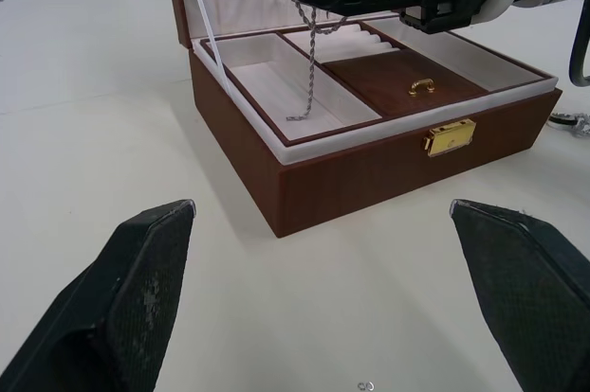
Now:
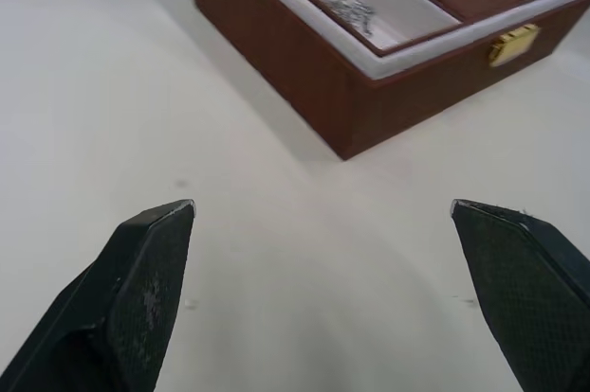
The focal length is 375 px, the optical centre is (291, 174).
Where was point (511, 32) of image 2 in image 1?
[444, 126]
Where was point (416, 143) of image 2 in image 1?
[355, 225]
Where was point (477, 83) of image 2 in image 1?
[428, 173]
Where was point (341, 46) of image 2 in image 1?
[264, 138]
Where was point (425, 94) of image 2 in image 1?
[354, 180]
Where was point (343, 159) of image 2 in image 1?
[279, 236]
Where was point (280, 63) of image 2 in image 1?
[238, 153]
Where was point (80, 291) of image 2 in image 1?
on the gripper
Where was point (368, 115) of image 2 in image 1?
[287, 195]
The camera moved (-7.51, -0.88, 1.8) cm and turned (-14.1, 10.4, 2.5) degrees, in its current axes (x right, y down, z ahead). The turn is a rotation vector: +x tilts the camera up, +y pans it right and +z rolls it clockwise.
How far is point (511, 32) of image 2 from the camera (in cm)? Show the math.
In image 1: (444, 126)
Lens distortion: small
With the camera's turn undone = (444, 126) rotated by (14.1, -10.4, -2.5) degrees = (372, 27)
Disparity in x = 372 - 511 = -139 px
Pixels from centre = 372 - 291 = 81 px
Depth = (focal length · move right - pixels from centre · move ahead) / disparity = (375 · (-7.51) - 81 · 1.8) / (-139) = (-2816.25 - 145.8) / (-139) = -2962.05 / (-139) = 21.3 cm
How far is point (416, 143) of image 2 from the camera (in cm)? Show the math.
In image 1: (355, 225)
Lens distortion: small
With the camera's turn undone = (355, 225) rotated by (14.1, -10.4, -2.5) degrees = (286, 131)
Disparity in x = 286 - 416 = -130 px
Pixels from centre = 286 - 291 = -5 px
Depth = (focal length · move right - pixels from centre · move ahead) / disparity = (375 · (-7.51) - (-5) · 1.8) / (-130) = (-2816.25 - (-9)) / (-130) = -2807.25 / (-130) = 21.6 cm
